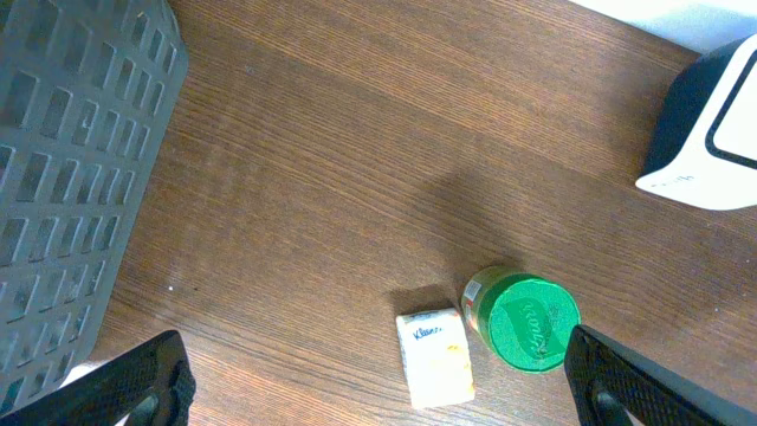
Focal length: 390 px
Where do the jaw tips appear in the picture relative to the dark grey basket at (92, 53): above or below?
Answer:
below
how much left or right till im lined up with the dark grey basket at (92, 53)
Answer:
left: 6.4 inches
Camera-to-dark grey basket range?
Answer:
about 8.6 inches
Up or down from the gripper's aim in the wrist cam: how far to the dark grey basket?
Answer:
up: 2.3 inches
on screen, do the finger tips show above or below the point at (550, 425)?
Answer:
above
